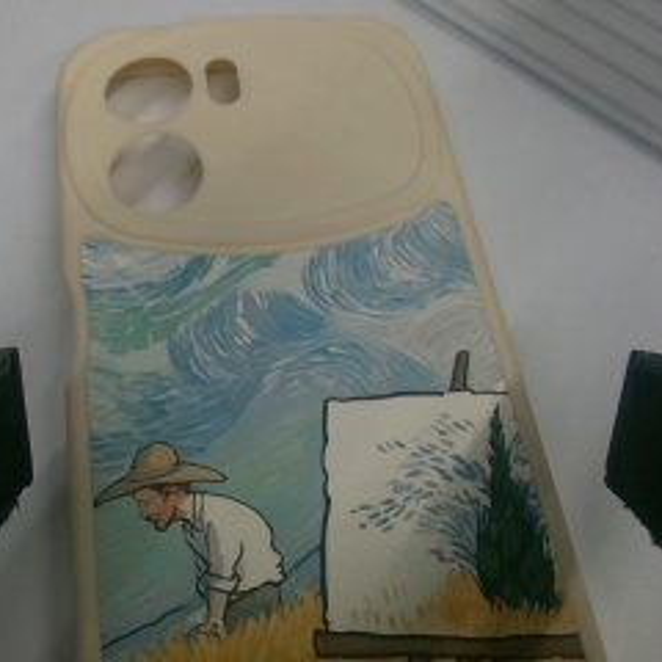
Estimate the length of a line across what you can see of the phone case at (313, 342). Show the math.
True size ≈ 7.8 cm
Edges: (76, 350), (506, 336)
Apparent size = √((506 − 76)² + (350 − 336)²) = 430 px
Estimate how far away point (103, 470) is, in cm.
9.8
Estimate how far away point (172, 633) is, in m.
0.09
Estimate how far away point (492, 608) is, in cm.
9.3
